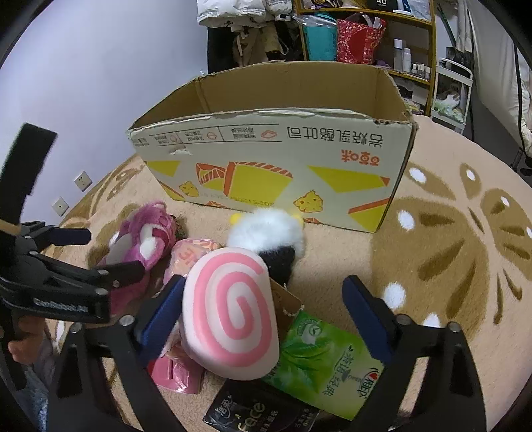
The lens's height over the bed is 15.7 cm.
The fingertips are 3.3 cm off the bed.
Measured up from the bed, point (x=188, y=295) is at 6.5 cm.
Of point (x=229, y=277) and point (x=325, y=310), point (x=325, y=310) is lower.
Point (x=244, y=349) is 4.8 cm above the bed.
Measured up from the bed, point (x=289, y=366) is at 2.8 cm.
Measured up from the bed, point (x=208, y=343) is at 5.9 cm.
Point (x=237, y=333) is 5.1 cm above the bed.
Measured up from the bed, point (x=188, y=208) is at 0.0 cm.
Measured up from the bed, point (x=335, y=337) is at 2.8 cm.
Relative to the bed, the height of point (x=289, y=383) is 2.8 cm.
